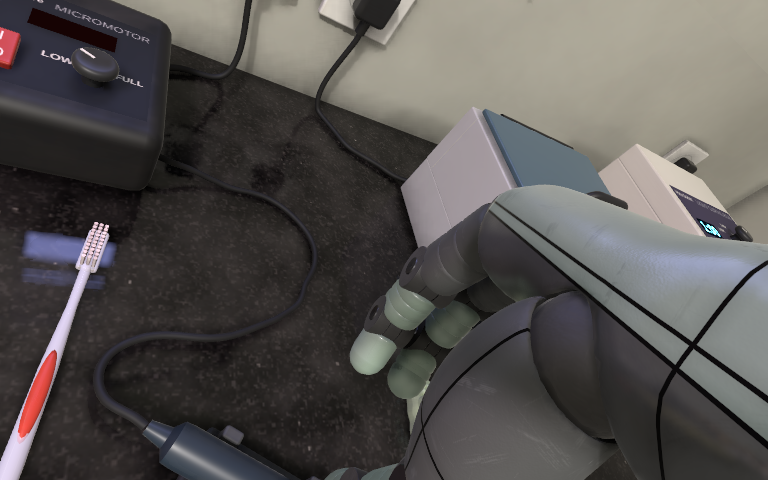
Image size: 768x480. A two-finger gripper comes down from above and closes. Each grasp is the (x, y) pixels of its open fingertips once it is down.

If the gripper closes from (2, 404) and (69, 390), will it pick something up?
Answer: Yes

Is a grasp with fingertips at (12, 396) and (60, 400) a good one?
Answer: Yes

